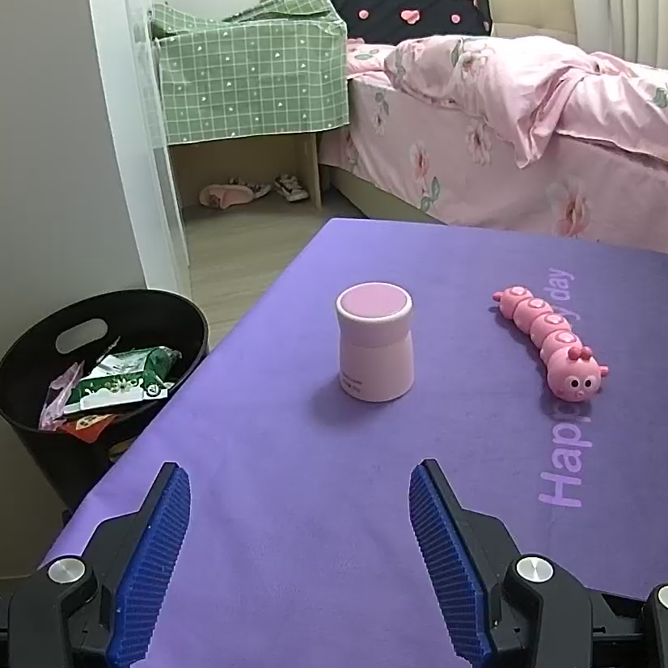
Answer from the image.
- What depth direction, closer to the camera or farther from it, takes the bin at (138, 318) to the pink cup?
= closer
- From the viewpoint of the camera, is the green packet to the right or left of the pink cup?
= left
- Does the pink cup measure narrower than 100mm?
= Yep.
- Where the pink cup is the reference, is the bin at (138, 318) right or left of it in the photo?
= left
